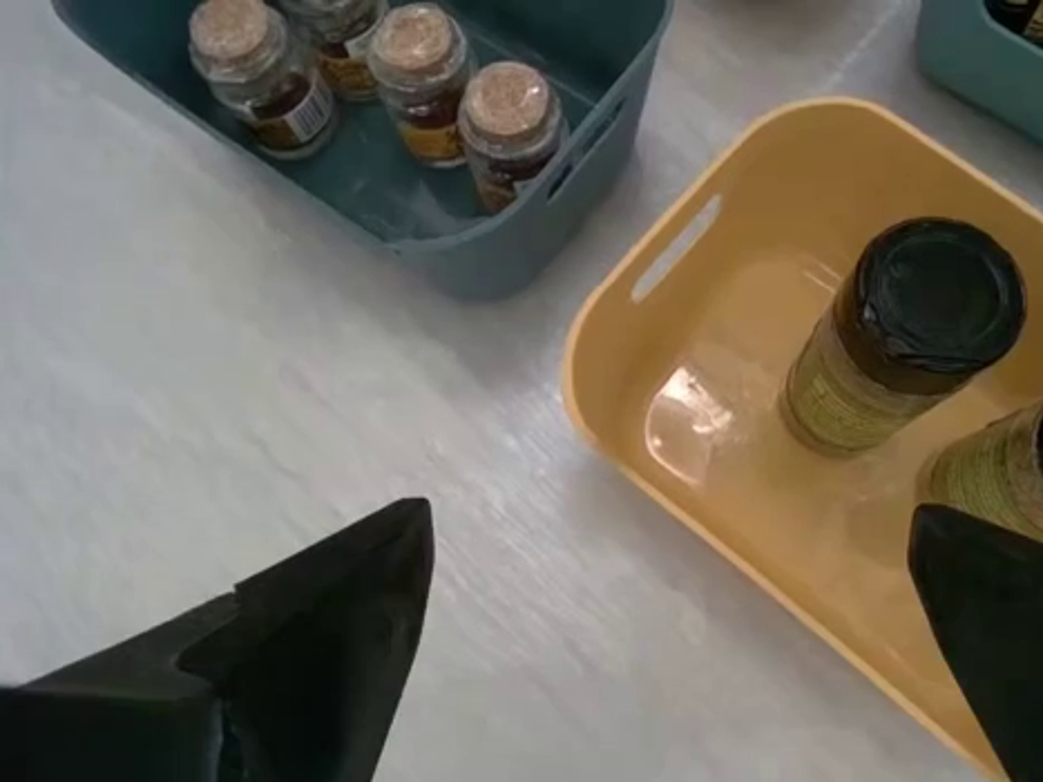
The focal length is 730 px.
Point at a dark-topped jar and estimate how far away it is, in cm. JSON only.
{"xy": [923, 320], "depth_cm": 18.1}
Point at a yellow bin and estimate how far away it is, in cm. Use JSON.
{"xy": [695, 322], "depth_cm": 28.6}
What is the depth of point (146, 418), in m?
0.293
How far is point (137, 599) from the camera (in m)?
0.273
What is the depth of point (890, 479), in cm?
27.3
